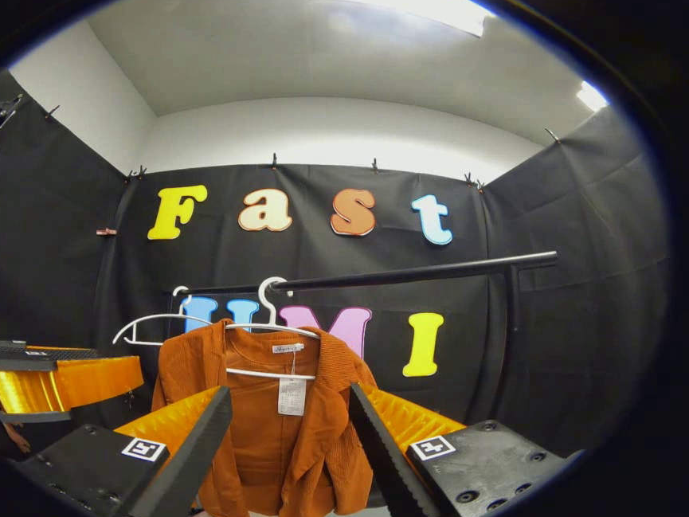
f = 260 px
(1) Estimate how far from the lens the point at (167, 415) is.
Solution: 7.7 centimeters
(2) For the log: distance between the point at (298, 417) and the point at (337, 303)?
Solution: 58.6 centimeters
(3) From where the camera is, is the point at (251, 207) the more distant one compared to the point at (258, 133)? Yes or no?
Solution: No
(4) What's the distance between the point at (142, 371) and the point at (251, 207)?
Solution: 94.8 centimeters
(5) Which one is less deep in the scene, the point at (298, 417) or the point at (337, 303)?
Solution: The point at (298, 417)
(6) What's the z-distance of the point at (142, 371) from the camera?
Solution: 70.7 centimeters
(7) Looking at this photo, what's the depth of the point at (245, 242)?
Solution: 96.0 centimeters
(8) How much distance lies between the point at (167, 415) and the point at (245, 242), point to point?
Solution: 95.0 centimeters
